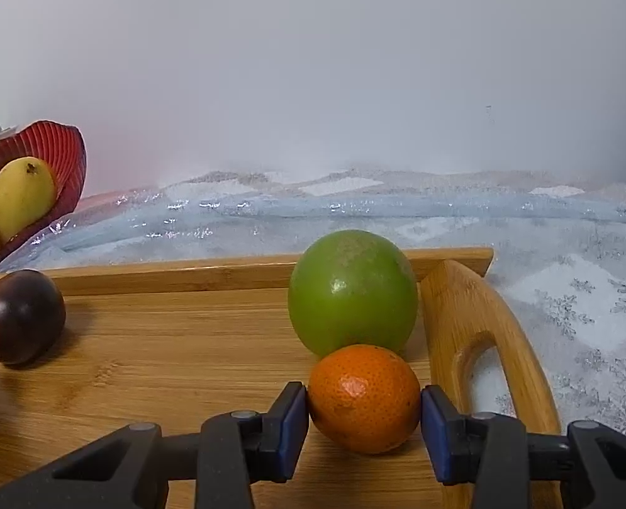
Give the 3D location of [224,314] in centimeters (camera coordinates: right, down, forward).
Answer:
(-5.0, 3.3, 26.0)

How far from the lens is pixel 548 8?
0.466 metres

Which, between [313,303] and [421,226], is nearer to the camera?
[313,303]

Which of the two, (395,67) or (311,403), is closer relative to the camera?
(311,403)

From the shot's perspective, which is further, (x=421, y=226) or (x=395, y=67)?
(x=395, y=67)

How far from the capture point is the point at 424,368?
203 mm

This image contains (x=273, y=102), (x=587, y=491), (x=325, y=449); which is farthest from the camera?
(x=273, y=102)

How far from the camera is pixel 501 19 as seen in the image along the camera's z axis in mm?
486

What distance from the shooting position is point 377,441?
131mm

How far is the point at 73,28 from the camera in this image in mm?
568

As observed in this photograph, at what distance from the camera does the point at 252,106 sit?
591 mm

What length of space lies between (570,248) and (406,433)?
243mm

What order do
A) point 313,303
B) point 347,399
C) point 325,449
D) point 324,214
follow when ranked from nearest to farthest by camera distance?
point 347,399 < point 325,449 < point 313,303 < point 324,214

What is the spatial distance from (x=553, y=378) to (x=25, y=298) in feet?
0.920

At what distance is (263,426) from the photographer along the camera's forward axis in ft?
0.340

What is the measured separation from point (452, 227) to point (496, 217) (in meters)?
0.046

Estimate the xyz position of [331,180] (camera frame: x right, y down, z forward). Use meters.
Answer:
(0.021, -0.087, 0.546)

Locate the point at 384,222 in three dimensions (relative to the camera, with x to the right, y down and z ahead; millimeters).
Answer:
(57, -26, 374)

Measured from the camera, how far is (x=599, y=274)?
0.273 metres

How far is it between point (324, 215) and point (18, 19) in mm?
617

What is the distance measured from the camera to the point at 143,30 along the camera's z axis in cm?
56.2

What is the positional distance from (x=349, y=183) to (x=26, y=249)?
1.148ft

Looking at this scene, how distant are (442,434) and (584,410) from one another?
0.119m
